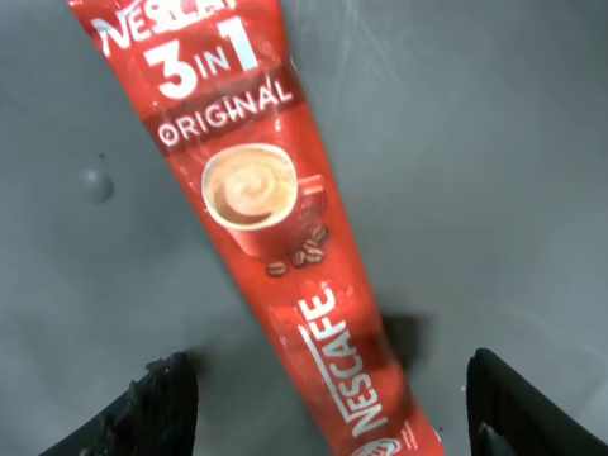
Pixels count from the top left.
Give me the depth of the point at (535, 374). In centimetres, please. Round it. ~12cm.
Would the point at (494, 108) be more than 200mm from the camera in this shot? No.
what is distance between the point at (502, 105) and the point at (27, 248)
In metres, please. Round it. ~0.11m.
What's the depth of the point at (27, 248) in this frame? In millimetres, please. ~88mm.
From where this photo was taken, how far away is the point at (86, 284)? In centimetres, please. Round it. ~9cm.
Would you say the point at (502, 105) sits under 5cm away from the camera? No.
